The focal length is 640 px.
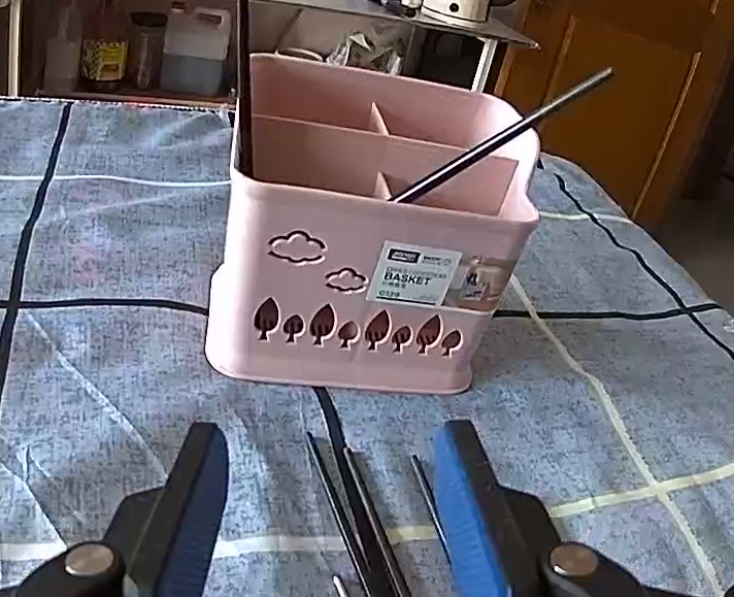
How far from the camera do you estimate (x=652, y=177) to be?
5.983 ft

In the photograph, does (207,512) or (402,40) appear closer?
(207,512)

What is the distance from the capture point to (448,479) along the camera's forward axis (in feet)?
0.358

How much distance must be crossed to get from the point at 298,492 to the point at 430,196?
158mm

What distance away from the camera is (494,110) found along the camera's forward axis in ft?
1.104

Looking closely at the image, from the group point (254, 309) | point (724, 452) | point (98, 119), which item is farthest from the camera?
point (98, 119)

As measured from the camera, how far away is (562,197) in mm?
613

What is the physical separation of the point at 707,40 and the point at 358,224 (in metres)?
1.796

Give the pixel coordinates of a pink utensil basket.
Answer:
(368, 289)

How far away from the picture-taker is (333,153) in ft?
0.980

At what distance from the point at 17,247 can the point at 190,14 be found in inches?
47.36

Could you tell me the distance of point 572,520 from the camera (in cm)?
28.2

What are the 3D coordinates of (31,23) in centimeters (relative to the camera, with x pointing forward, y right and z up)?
(108.1, -68.2, 56.3)

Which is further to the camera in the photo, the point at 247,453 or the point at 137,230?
the point at 137,230

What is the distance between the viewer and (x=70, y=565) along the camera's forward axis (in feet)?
0.237

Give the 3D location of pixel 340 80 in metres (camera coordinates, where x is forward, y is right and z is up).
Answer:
(0.324, -0.013, 0.116)

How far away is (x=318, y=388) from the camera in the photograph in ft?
1.048

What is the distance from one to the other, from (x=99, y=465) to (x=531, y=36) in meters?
1.455
